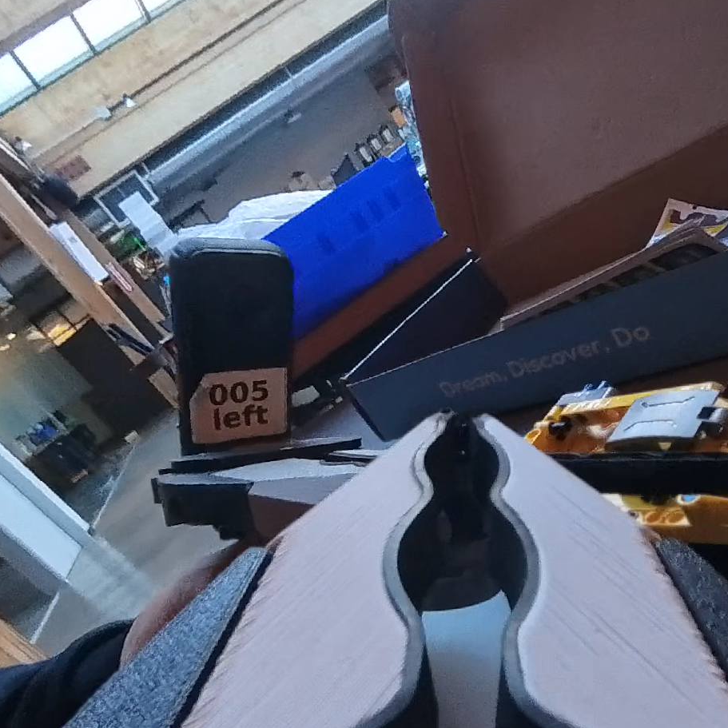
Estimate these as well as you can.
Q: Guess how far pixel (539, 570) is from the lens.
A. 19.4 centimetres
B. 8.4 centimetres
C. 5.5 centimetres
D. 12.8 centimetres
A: B
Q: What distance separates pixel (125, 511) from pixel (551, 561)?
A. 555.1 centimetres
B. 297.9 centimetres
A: A
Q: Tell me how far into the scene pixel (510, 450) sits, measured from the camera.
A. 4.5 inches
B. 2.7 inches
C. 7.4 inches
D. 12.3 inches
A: A
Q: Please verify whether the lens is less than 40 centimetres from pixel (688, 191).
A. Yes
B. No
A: B
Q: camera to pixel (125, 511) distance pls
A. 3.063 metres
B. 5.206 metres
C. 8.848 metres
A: B
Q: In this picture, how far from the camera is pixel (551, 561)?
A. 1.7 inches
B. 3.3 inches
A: B
